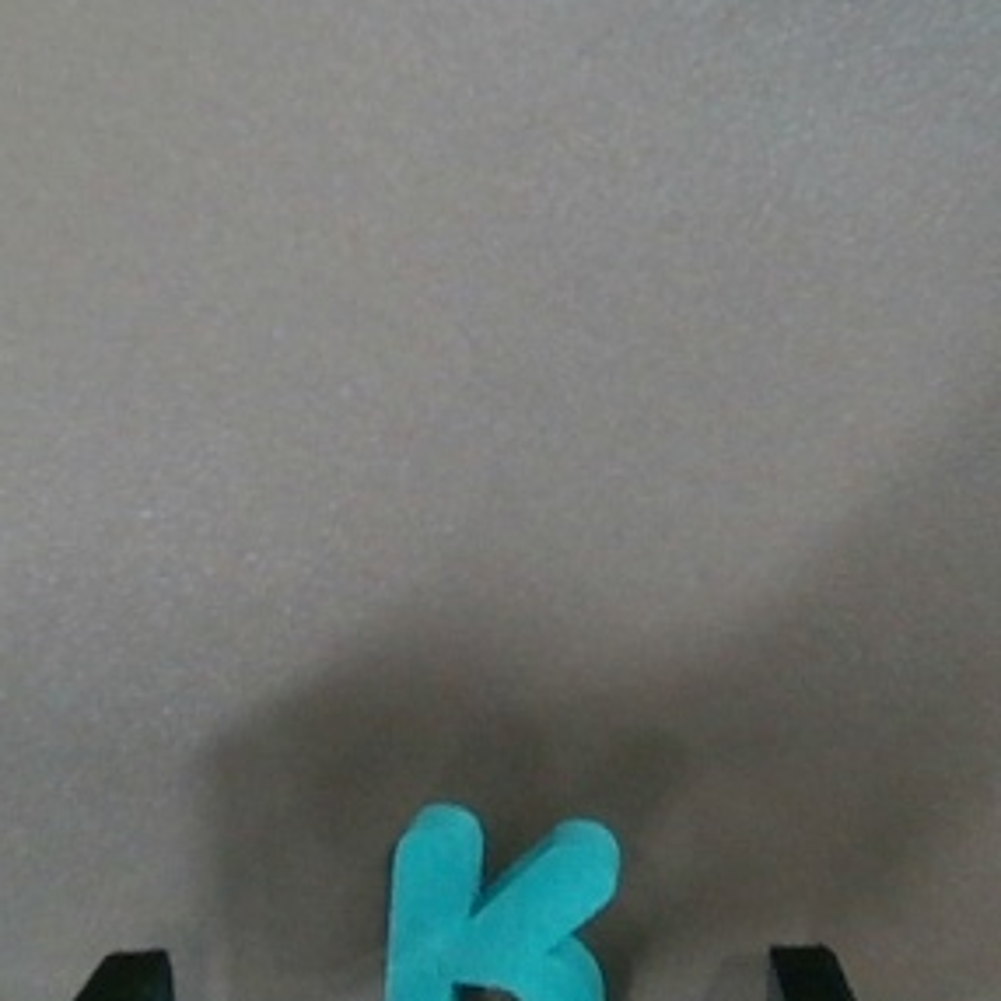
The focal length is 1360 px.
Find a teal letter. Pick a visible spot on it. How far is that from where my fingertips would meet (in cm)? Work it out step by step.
Where the fingertips would meet: pixel (471, 992), depth ~ 16.4 cm
Teal letter: pixel (463, 939), depth ~ 15.6 cm
Forward = object depth - fingertip depth = 15.6 - 16.4 = -0.8 cm
Right of the fingertips ~ 0.0 cm
Down from the fingertips ~ -0.9 cm
Total distance = sqrt(forward**2 + right**2 + down**2) = sqrt((-0.8)**2 + 0.0**2 + (-0.9)**2) = 1.2 cm
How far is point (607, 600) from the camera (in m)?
0.156
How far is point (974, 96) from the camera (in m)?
0.144
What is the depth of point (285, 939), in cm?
16.7
